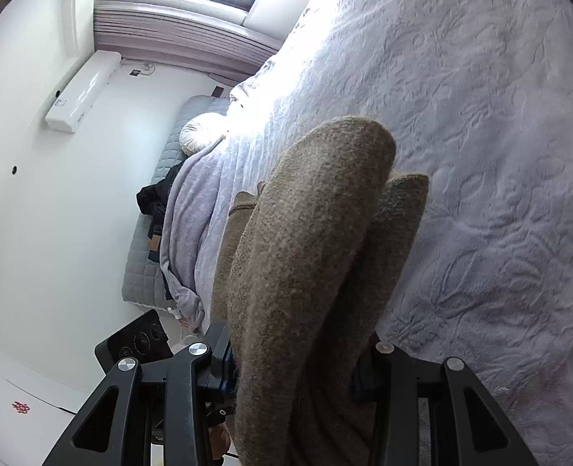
[request] Relative to the camera, is the grey quilted couch at 148,270 nearer than the spot at 189,302? True or false?
[reply] false
[request] the camera and the spot at 334,195 less than 10 centimetres apart? True or false?
[reply] true
[request] Tell me which of the spot at 343,51 and the spot at 327,425 is more distant from the lens.
[reply] the spot at 343,51
[request] So how far is the spot at 189,302 from the grey quilted couch at 148,270? No need to be exact. Write numbers in words.
[reply] forty-one centimetres
[request] Which is the far one, the spot at 224,83 or the spot at 349,394?
[reply] the spot at 224,83
[request] What's the camera depth reading for the spot at 196,110? No need to be exact. Write numbers in words.
[reply] one hundred fifty-four centimetres
[request] Tell me how far it is between the spot at 349,394 and the spot at 343,51. No need to be exact. Write numbers in words.
[reply] fifty centimetres
